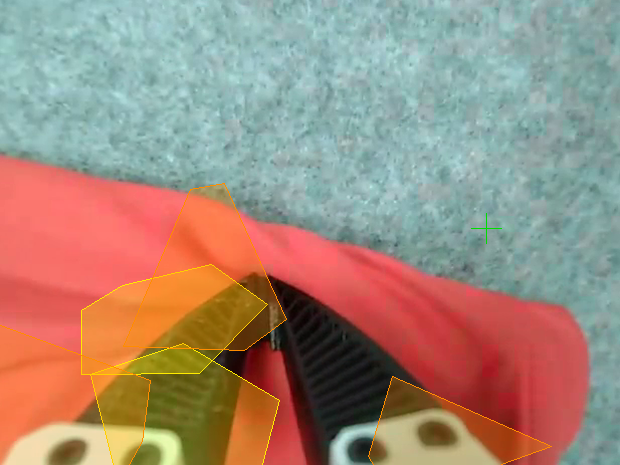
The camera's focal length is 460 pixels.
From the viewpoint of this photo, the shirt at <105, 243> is 11.5 centimeters away.
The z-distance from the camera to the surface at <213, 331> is 10.3 centimeters.
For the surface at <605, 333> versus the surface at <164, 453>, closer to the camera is the surface at <164, 453>.
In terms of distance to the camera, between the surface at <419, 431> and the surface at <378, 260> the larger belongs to the surface at <378, 260>.
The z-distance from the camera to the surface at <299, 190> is 11.6 centimeters.
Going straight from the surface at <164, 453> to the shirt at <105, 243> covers 6.2 centimeters.
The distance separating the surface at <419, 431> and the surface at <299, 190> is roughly 6.2 centimeters.
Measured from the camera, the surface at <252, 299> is 11.5 centimeters away.
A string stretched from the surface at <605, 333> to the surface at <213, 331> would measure 10.3 centimeters.
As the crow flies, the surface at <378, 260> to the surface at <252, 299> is 3.3 centimeters.
